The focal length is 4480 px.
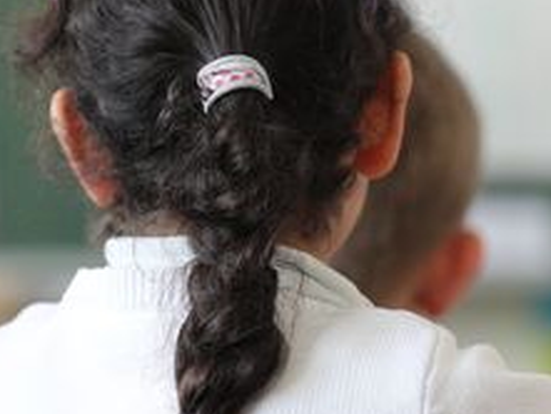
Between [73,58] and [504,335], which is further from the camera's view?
[504,335]

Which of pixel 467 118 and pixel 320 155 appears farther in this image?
pixel 467 118

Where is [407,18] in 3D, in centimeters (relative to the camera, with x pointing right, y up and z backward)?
(8, 12, -275)

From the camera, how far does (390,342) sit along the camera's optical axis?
2.40m

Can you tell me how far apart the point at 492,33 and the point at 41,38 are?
23.8 feet

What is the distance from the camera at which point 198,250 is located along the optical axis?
246cm

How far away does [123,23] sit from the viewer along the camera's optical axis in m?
2.51

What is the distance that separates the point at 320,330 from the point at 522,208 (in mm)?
7214

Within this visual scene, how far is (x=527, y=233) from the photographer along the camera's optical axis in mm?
9573

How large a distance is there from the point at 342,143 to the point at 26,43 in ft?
0.79

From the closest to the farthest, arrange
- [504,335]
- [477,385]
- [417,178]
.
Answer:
[477,385]
[417,178]
[504,335]

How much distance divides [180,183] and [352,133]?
0.12 meters

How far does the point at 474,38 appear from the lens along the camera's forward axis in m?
9.85

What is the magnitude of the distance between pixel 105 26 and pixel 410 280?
806 mm

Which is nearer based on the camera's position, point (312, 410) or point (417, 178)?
point (312, 410)

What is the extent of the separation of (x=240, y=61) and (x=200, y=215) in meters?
0.09

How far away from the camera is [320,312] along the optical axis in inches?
97.0

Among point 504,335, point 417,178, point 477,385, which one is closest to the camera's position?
point 477,385

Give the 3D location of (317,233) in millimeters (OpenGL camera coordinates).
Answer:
(25, -15, -2593)

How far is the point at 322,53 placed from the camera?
2.50 m

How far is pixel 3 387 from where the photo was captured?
259cm

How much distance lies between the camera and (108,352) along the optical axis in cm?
249

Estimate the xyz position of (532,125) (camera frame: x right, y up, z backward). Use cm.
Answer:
(56, 18, -980)
